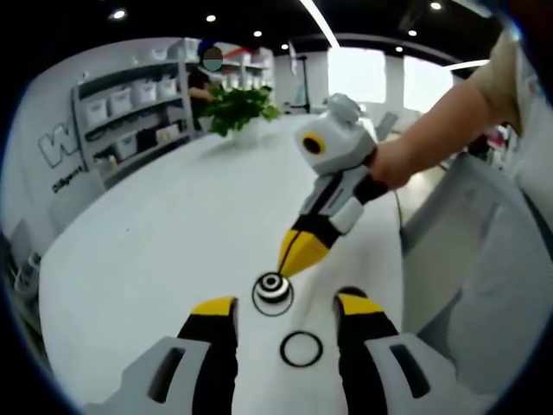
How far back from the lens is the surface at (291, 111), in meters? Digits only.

2.007

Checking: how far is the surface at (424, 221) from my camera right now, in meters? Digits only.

0.247

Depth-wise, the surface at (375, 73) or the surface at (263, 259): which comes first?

surface at (263, 259)

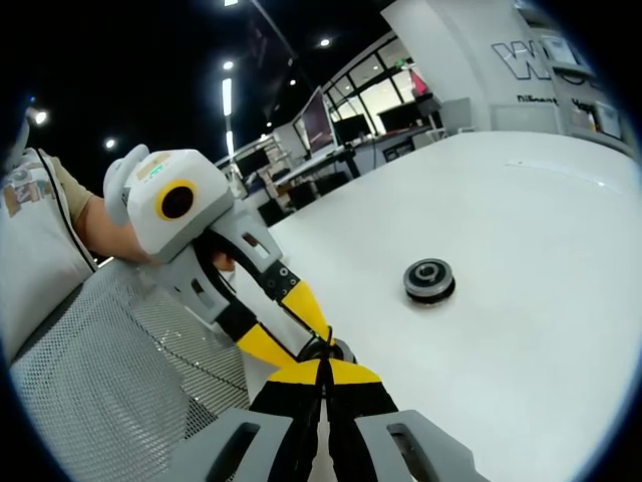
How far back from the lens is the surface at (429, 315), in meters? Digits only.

0.145

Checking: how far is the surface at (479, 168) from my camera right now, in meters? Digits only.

0.331

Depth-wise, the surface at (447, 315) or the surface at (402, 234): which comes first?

surface at (447, 315)

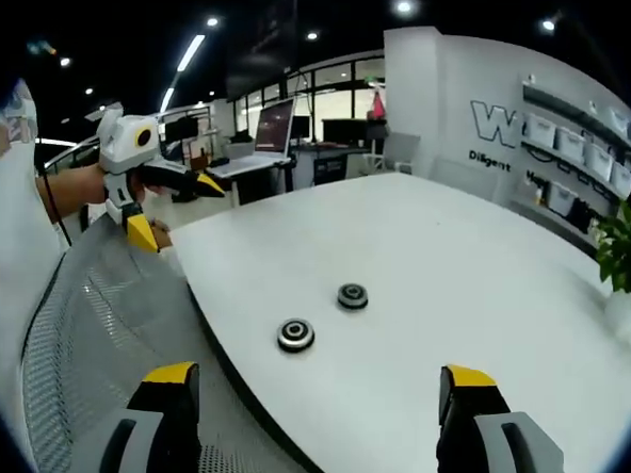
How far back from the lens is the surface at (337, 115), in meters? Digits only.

3.400

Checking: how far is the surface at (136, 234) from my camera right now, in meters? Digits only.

0.165

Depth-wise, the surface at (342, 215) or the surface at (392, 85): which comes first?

surface at (342, 215)

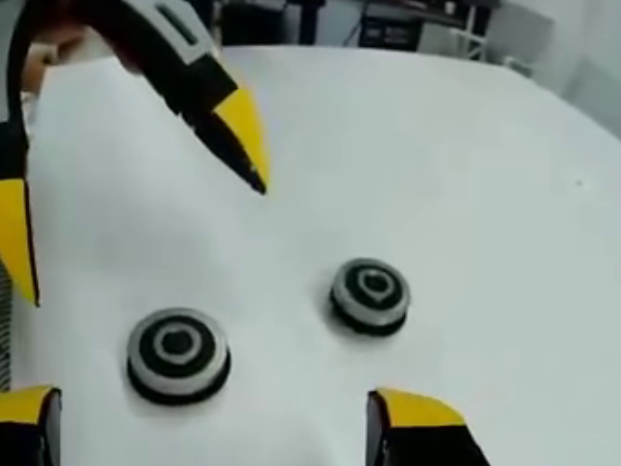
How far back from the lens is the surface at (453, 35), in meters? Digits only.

2.008

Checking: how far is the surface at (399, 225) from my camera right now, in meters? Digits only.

0.275

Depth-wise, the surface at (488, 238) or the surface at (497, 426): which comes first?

surface at (497, 426)

